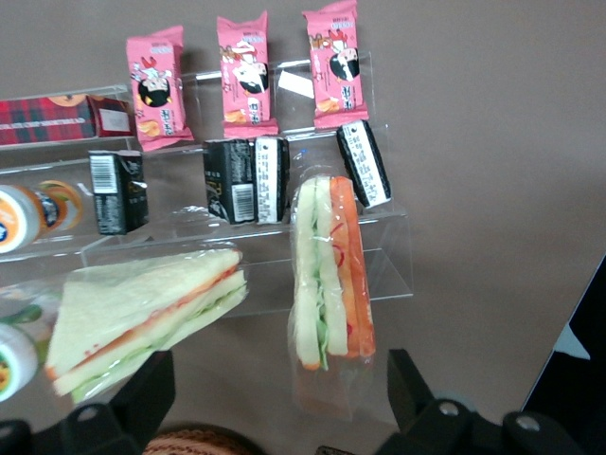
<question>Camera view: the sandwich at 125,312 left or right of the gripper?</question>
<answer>Left.</answer>
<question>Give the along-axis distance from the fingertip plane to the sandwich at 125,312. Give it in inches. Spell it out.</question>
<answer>Four inches.</answer>
